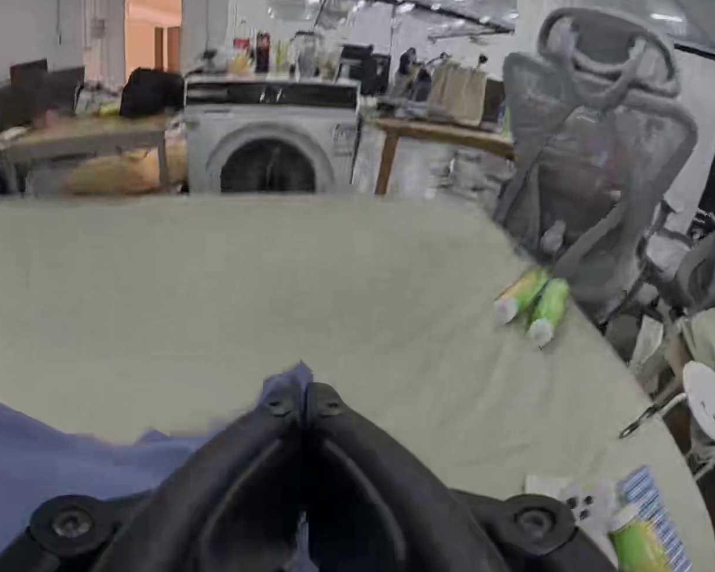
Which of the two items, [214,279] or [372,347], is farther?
[214,279]

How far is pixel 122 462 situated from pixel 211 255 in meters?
0.398

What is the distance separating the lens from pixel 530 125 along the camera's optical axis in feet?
2.332

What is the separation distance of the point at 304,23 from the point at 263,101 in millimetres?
6987

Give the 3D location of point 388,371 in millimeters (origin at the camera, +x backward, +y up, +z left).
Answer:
(-409, -107, -40)

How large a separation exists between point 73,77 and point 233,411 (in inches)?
59.94

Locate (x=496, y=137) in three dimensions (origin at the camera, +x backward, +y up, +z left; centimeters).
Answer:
(-108.5, 52.3, -53.1)

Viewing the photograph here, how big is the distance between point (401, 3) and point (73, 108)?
7.708 metres

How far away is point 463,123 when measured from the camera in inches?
41.79

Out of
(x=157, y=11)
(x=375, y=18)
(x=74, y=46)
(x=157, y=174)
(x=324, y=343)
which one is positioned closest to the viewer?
(x=324, y=343)

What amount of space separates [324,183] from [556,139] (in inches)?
30.46

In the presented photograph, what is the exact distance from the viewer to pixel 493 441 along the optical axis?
344 millimetres

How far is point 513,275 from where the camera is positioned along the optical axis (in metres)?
0.644

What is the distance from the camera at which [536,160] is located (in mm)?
753

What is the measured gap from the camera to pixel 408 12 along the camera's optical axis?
5741mm

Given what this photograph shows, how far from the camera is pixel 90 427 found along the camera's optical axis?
0.257 meters

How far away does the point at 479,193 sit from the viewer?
9.354ft

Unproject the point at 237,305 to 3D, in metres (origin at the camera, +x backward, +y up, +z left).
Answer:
(-0.459, -0.030, 0.172)

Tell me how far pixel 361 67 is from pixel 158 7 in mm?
4550

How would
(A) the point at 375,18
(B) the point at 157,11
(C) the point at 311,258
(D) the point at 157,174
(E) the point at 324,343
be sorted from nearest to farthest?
1. (E) the point at 324,343
2. (C) the point at 311,258
3. (D) the point at 157,174
4. (B) the point at 157,11
5. (A) the point at 375,18

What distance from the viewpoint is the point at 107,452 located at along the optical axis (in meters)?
0.228

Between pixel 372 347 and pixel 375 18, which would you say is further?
pixel 375 18

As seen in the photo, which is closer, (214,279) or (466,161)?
(214,279)
